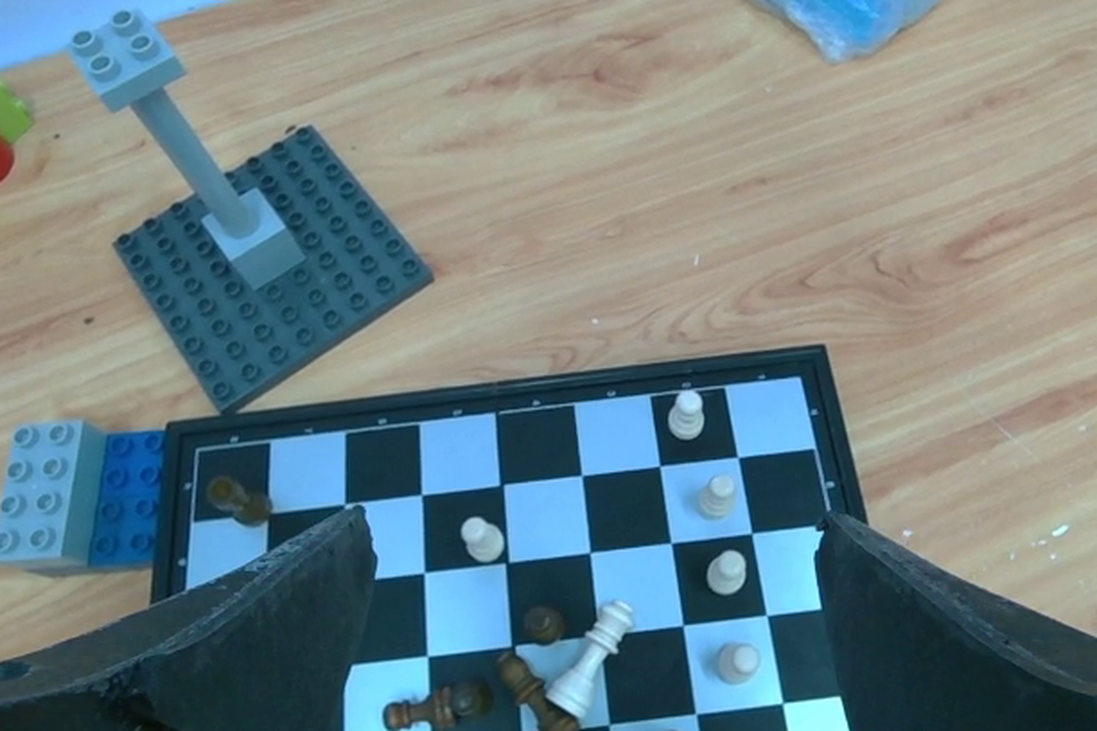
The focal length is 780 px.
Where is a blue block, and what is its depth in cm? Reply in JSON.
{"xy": [124, 530], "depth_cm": 35.3}
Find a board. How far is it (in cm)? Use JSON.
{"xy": [546, 453], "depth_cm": 35.6}
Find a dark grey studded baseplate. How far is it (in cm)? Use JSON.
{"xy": [252, 333], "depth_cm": 39.7}
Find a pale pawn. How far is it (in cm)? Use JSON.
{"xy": [478, 534], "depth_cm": 31.9}
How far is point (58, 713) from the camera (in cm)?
6.2
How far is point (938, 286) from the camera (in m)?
0.403
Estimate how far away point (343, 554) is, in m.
0.132
